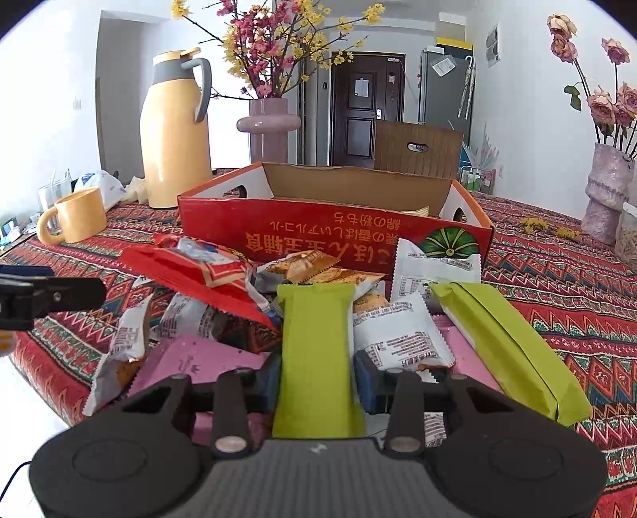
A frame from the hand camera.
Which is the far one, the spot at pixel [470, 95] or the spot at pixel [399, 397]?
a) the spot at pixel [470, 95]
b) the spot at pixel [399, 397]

a

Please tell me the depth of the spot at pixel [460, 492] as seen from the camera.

0.04 meters.

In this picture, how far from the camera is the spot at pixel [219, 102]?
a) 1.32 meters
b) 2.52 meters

b

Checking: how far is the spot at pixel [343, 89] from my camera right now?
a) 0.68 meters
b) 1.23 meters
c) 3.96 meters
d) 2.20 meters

c

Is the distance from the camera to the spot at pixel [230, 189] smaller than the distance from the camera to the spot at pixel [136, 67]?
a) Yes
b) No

a

